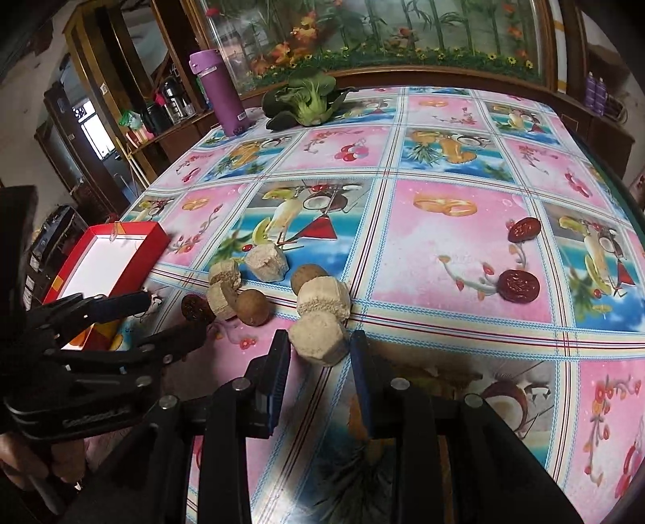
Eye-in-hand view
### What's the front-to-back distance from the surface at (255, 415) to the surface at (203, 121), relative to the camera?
Roughly 109.4 centimeters.

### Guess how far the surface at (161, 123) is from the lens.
Roughly 121.2 centimeters.

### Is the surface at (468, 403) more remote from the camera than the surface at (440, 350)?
No.

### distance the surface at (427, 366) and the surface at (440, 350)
Roughly 1.1 centimeters.

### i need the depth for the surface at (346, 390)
Roughly 11.5 centimeters.

